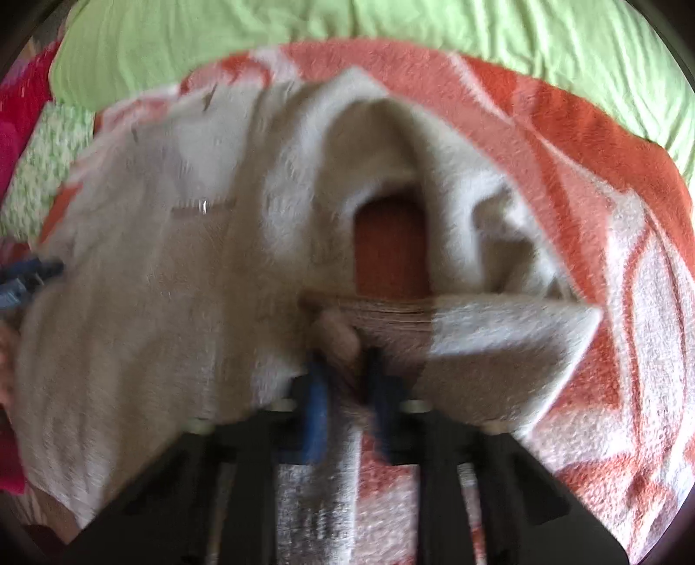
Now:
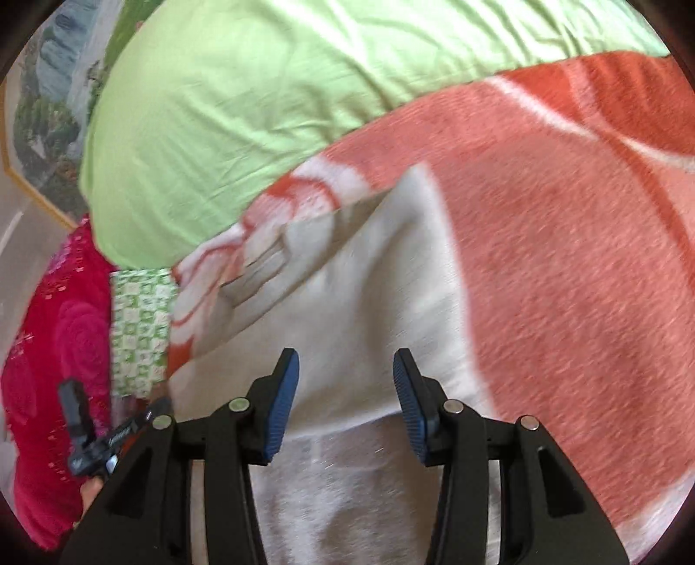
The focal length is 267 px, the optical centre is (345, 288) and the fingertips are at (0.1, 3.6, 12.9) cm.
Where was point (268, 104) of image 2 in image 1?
out of view
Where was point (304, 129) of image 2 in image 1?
[280, 23]
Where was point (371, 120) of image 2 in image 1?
[334, 37]
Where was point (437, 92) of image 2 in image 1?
[399, 40]
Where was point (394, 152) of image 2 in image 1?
[336, 66]
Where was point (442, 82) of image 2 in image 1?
[409, 37]
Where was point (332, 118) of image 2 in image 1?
[307, 22]
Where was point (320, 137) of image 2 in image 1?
[288, 33]
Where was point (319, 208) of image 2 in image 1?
[252, 85]
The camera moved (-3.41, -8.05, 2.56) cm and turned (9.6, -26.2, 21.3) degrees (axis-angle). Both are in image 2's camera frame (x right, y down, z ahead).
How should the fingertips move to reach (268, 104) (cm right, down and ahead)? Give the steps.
Match in image 1: out of view, so can't triangulate
Depth by eye: about 22.4 cm
Right of the camera: about -8.2 cm
Down from the camera: about -19.3 cm
Offset = (right, down, depth) - fingertips = (-8.2, -19.3, 22.4) - (0.1, 3.6, 12.9) = (-8.3, -22.9, 9.5) cm
Would the fingertips close on that exact spot? no
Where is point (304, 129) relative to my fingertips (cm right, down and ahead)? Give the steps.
Match in image 1: (280, 23)
Lens distortion: too large to triangulate
Depth by eye: about 25.9 cm
Right of the camera: about -4.7 cm
Down from the camera: about -17.8 cm
Offset = (right, down, depth) - fingertips = (-4.7, -17.8, 25.9) - (0.1, 3.6, 12.9) = (-4.8, -21.4, 13.0) cm
Would the fingertips close on that exact spot? no
